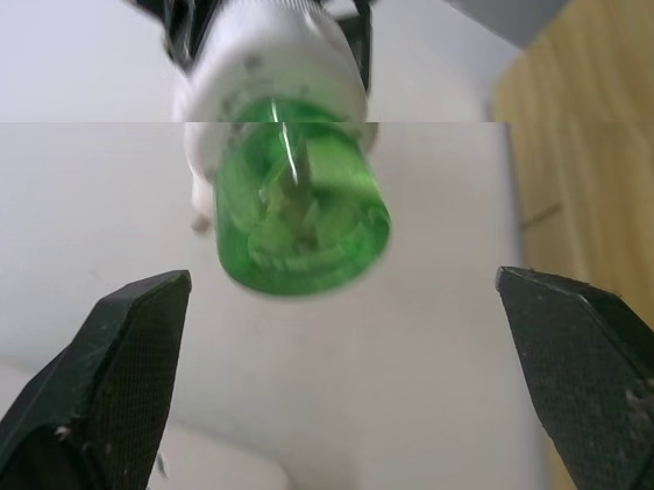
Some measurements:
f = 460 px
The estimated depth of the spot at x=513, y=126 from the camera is 49.5 cm.
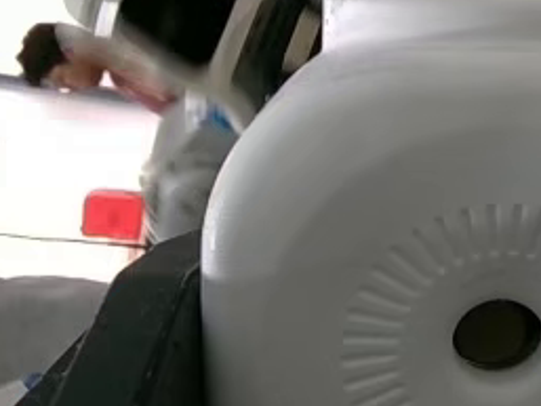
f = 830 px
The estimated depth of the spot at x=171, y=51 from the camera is 25.9 cm.
